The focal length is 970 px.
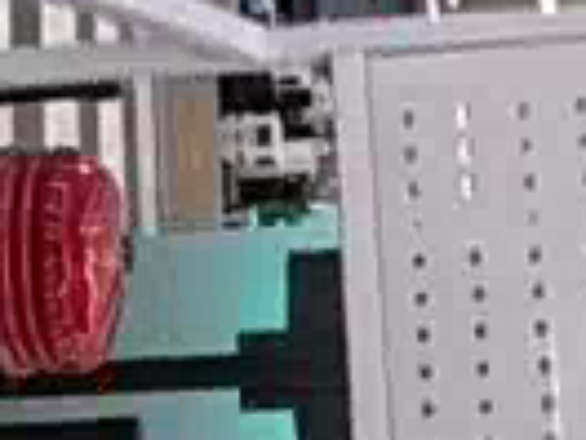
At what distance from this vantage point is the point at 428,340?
0.427m

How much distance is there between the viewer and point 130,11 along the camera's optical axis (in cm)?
37.7

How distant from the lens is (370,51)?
1.466ft

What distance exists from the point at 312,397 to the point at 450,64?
96.3 cm

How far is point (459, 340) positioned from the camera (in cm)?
42.6

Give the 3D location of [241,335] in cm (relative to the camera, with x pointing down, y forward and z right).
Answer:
(16.5, 136.2, -7.7)

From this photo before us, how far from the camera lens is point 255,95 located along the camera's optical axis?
9.119 m

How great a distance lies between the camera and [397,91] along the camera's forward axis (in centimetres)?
44.4

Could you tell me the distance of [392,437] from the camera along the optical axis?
16.64 inches

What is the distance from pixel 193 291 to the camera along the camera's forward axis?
7.091 feet

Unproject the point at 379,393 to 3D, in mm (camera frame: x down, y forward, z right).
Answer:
(76, 425, 36)

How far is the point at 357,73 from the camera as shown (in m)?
0.446

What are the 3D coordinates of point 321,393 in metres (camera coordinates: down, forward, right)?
(0.241, 1.336, 0.035)
